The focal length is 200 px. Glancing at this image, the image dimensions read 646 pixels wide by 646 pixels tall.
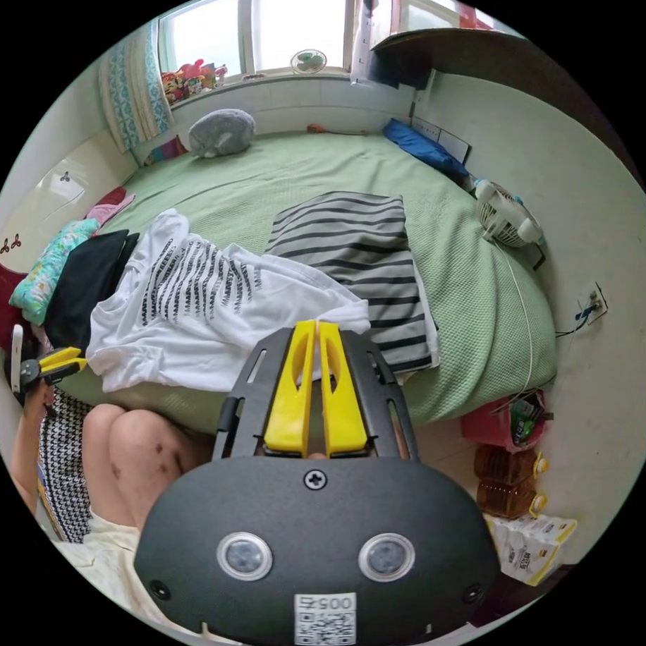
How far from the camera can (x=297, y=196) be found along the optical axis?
51.6cm

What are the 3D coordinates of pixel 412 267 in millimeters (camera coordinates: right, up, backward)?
(161, 100, -323)

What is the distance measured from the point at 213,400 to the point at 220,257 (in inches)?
11.18

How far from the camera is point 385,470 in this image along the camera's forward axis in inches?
1.79

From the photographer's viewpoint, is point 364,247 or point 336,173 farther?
point 336,173

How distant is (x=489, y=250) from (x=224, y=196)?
86.3 centimetres

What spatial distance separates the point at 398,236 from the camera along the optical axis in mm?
337

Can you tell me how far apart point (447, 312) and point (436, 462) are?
0.72 m

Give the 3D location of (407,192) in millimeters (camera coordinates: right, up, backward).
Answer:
(290, 446, -553)

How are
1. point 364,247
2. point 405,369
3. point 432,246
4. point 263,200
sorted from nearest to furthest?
point 405,369 < point 364,247 < point 432,246 < point 263,200

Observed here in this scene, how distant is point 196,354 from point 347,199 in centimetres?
43.5

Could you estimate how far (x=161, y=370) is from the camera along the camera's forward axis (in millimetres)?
292

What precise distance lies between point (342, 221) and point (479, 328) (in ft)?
1.15

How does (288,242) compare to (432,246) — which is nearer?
(288,242)

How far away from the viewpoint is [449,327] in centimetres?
33.8

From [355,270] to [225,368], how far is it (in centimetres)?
27.2

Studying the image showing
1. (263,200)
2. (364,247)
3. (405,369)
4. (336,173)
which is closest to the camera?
(405,369)

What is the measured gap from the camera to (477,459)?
597mm

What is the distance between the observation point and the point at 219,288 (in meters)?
0.34

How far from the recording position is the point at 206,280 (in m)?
0.34

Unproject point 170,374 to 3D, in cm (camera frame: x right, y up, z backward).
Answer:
(-28.1, -9.2, -29.0)

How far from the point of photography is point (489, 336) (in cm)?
31.4

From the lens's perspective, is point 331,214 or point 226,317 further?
point 331,214
